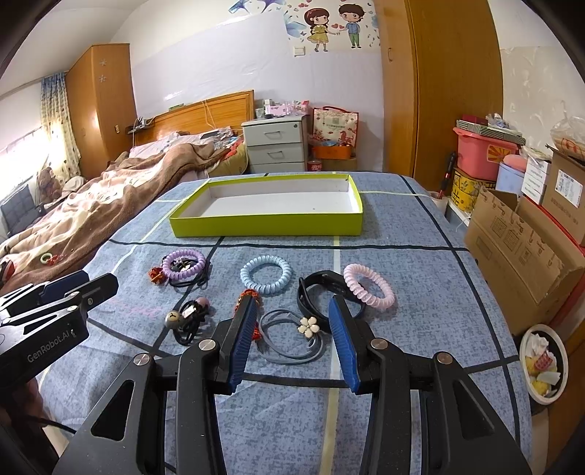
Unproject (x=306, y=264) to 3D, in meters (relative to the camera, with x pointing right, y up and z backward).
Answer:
(0.017, -0.020, -0.245)

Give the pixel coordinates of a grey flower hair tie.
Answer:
[308, 325]

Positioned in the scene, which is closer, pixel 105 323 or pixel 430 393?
pixel 430 393

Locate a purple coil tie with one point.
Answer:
(184,268)

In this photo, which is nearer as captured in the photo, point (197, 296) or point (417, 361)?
point (417, 361)

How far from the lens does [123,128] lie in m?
1.654

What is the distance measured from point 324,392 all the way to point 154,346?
150 mm

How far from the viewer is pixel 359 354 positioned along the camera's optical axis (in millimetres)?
71

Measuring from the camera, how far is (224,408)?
0.122m

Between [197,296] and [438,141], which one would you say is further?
[438,141]

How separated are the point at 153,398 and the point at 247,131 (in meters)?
1.513

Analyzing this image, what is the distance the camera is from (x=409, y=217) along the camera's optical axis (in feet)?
1.011

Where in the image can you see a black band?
(322, 292)

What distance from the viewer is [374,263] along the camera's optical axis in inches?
9.18

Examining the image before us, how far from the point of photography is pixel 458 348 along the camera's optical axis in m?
0.134

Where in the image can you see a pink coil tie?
(368, 286)

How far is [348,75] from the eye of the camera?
4.438 ft

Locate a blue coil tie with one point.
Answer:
[266, 275]

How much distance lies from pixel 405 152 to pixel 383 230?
1.016 meters

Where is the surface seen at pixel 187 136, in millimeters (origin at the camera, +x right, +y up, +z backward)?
(-865, 911, -1584)

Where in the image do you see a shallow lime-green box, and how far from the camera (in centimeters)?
(267, 225), 28.5 centimeters

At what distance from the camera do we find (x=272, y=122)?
1264mm

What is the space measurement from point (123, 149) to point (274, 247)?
8.171ft
